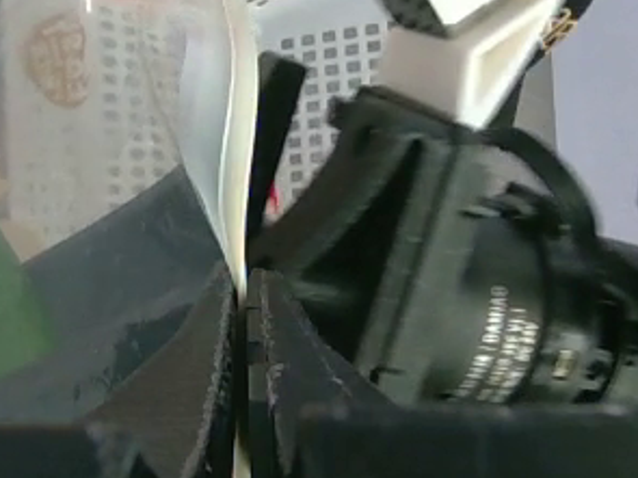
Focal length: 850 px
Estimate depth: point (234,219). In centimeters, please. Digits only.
14.2
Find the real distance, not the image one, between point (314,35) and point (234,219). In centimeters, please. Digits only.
39.6
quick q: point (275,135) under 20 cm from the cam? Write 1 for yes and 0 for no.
0
